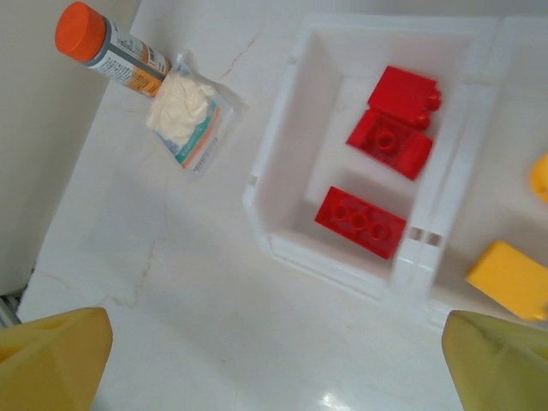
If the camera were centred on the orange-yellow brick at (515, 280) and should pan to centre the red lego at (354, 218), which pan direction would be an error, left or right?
right
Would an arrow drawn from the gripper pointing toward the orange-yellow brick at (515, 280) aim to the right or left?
right
